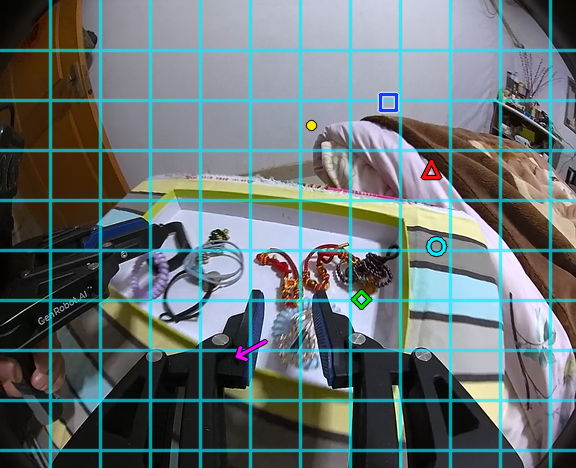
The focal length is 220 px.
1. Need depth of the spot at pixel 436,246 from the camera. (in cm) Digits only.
19.0
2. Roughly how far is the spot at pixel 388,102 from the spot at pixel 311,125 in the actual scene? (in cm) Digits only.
51.0
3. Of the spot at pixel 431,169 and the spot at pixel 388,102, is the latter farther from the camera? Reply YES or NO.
YES.
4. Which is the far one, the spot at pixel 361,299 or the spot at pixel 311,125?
spot at pixel 311,125
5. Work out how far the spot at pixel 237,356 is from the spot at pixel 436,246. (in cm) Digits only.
21.1
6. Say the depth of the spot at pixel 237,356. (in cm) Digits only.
7.2
